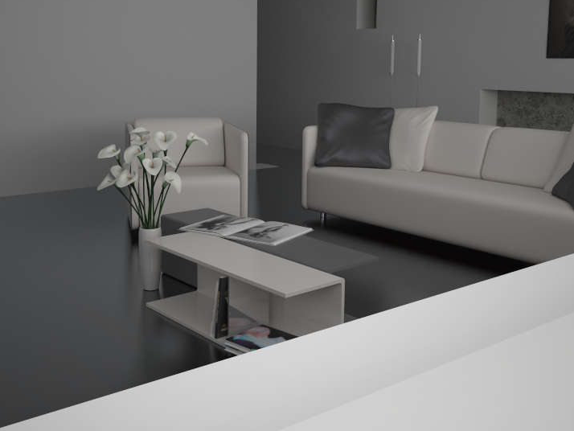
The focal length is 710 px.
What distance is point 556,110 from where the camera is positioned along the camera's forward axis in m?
6.45

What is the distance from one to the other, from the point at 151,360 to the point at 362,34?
587 centimetres

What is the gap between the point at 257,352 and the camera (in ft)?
2.10

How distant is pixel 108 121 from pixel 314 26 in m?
3.26

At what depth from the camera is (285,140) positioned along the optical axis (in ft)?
30.0

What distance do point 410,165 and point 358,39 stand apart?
11.1 ft

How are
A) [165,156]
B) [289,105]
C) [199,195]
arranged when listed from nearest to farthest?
[165,156] → [199,195] → [289,105]

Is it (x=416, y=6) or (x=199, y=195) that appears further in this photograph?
(x=416, y=6)

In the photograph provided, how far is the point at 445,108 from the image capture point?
7.07 m

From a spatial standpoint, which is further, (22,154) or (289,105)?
(289,105)

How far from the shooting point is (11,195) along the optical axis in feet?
19.0

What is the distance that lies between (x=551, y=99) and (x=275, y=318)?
449cm

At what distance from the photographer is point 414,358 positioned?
633 mm

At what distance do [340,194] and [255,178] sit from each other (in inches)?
80.7

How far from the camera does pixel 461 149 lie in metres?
4.76

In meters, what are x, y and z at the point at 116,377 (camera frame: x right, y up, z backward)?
(-0.61, -0.57, -2.58)

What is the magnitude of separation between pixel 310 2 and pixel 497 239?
209 inches

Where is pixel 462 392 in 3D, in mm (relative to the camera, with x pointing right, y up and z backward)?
(106, -106, -439)

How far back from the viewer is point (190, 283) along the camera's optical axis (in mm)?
3587

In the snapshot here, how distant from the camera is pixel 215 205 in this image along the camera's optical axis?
4571 millimetres

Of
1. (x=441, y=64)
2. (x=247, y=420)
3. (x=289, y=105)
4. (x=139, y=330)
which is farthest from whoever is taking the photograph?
(x=289, y=105)

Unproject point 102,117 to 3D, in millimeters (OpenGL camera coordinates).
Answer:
(-1625, 860, -6173)
